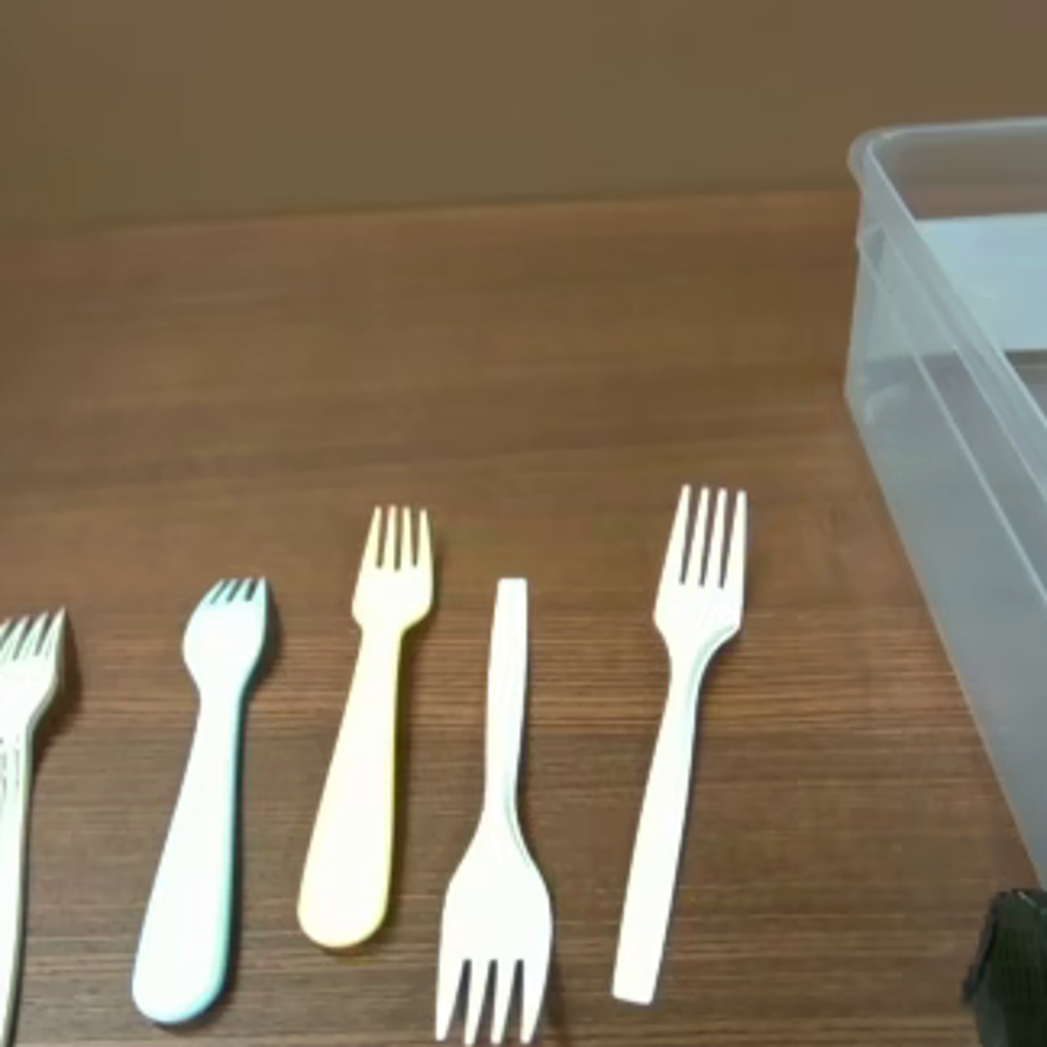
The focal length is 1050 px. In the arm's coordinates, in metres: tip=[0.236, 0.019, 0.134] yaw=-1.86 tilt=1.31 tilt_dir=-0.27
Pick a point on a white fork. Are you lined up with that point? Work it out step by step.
White fork: pixel (699, 602)
Going straight down, the gripper lands: below the image
Error right in the image ≈ 0.056 m
Error up in the image ≈ 0.197 m
Image right, in the arm's axes = (cos(yaw), sin(yaw)) = (cos(-1.86), sin(-1.86)) = (-0.285, -0.958)
Image up, in the arm's axes = (-sin(yaw), cos(yaw)) = (0.958, -0.285)
Move = error right × image right + error up × image up = 0.056 × (-0.285, -0.958) + 0.197 × (0.958, -0.285) = (0.173, -0.110) m
Goal = tip + move = (0.236, 0.019) + (0.173, -0.110) = (0.409, -0.091) m
Length of the move = √(0.173² + (-0.110)²) = 0.205 m
Lined up (within 0.02 m)? 0.205 ≥ 0.02, so no
